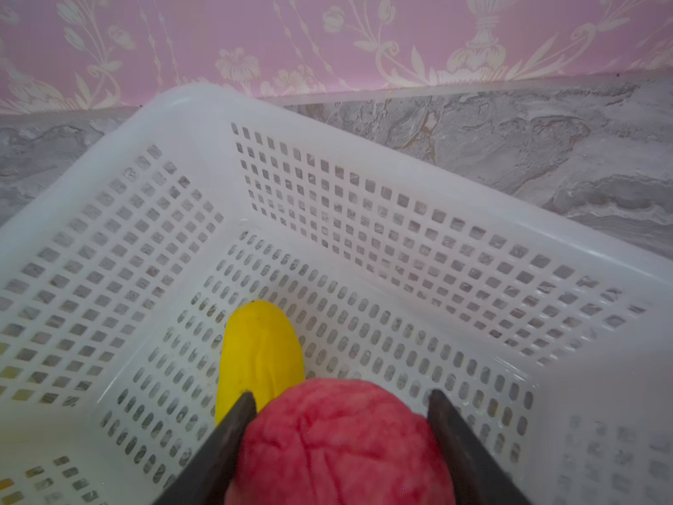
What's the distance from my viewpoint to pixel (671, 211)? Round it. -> The estimated depth of pixel (671, 211) from the camera is 0.23 metres.
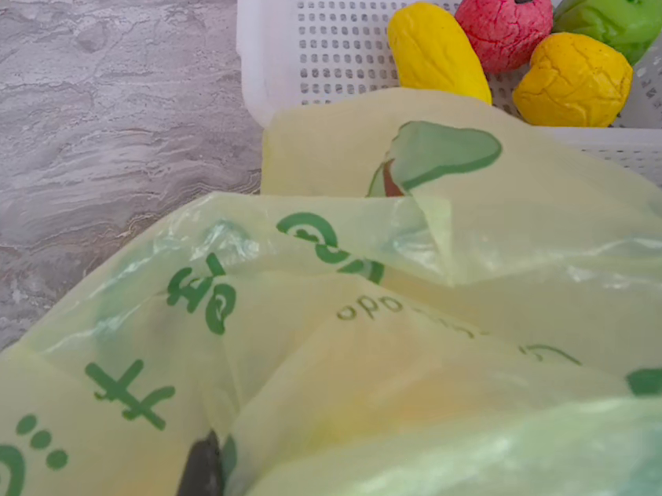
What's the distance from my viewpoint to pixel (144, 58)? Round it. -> The estimated depth of pixel (144, 58) from the camera is 0.43 metres.
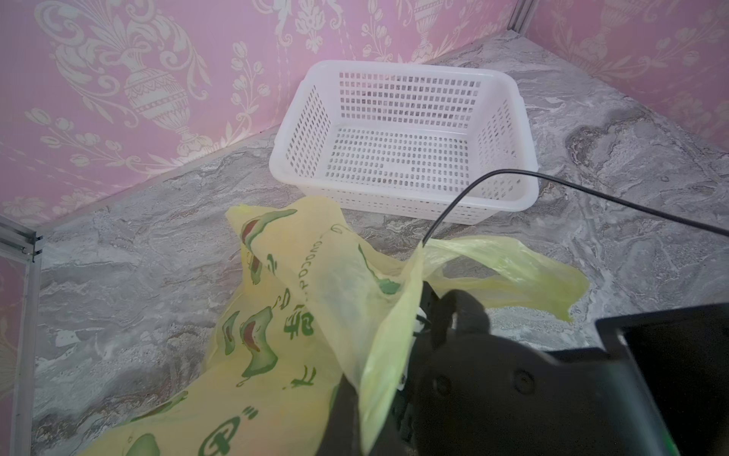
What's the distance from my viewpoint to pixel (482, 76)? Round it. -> The estimated depth of pixel (482, 76) from the camera is 0.43 metres.
